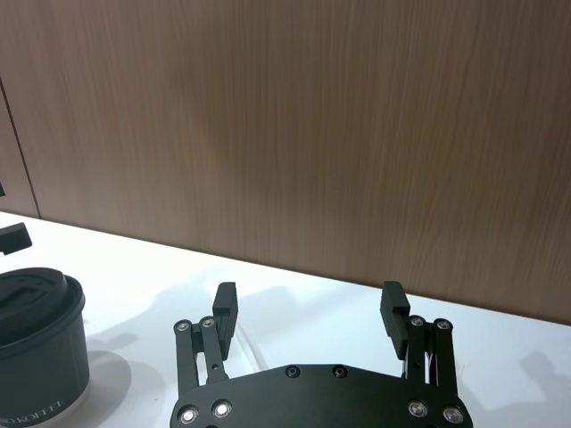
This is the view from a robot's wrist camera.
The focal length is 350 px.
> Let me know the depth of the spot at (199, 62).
15.9 in
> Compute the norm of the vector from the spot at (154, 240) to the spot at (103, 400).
11.3 in
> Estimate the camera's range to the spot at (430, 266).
16.0 in
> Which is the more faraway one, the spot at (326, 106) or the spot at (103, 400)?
The spot at (326, 106)
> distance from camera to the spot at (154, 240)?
21.5 in
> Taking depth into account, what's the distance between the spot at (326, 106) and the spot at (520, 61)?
7.0 in
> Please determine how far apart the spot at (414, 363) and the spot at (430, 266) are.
11.6 in
